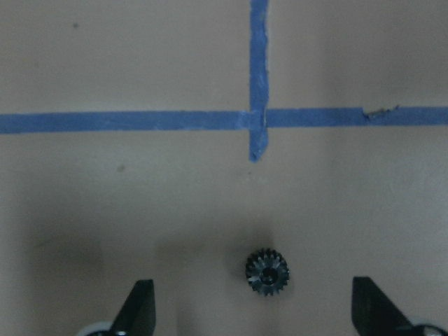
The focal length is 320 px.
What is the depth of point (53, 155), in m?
0.166
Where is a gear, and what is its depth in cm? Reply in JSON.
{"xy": [267, 267], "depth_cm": 16.5}
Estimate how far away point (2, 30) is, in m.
0.161
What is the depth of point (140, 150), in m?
0.167
